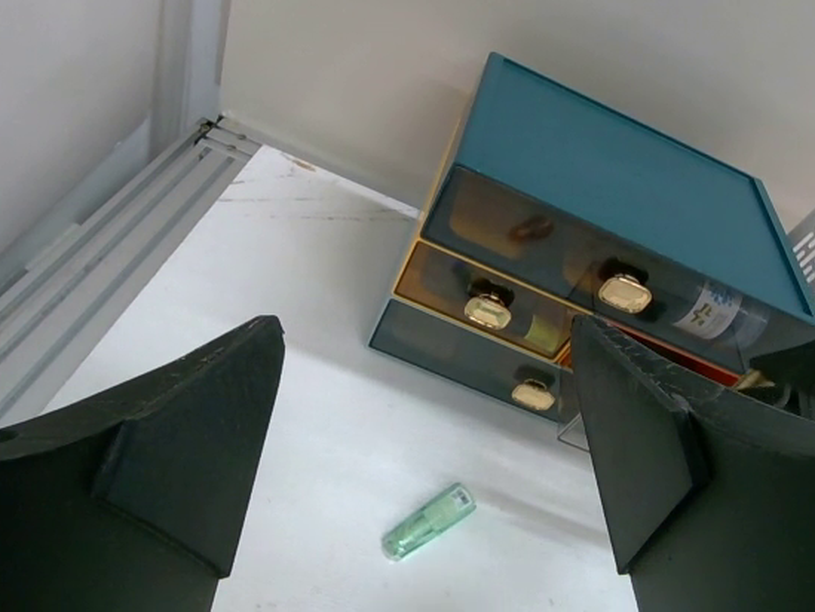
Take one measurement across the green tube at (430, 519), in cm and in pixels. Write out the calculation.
Physical span ≈ 8.4 cm
Edge pixels: (383, 552), (469, 493)
Span in the image = √((469 − 383)² + (552 − 493)²) = 104 px
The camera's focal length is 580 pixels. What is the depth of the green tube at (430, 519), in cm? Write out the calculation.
Distance from the camera = focal length × physical span ÷ span in the image = 580 × 8.4 ÷ 104 = 46.8 cm
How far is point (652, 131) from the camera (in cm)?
60.5
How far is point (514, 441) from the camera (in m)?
0.558
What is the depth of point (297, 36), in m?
0.675
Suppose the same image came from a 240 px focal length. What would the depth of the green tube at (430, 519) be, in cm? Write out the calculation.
Distance from the camera = focal length × physical span ÷ span in the image = 240 × 8.4 ÷ 104 = 19.4 cm
